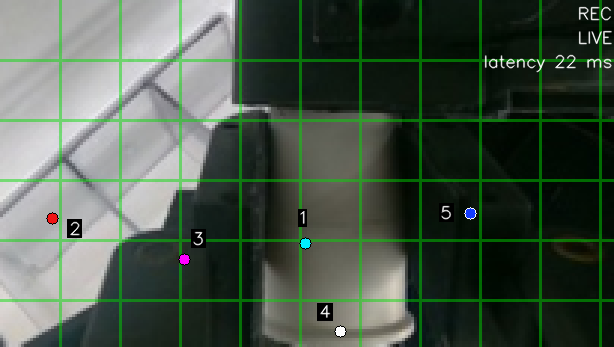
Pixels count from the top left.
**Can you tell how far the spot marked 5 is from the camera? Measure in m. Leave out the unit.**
0.073

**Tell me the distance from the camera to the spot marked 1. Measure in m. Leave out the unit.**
0.091

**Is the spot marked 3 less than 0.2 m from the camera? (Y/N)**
Y

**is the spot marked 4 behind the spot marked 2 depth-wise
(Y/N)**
N

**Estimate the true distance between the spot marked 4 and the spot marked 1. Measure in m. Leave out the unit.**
0.014

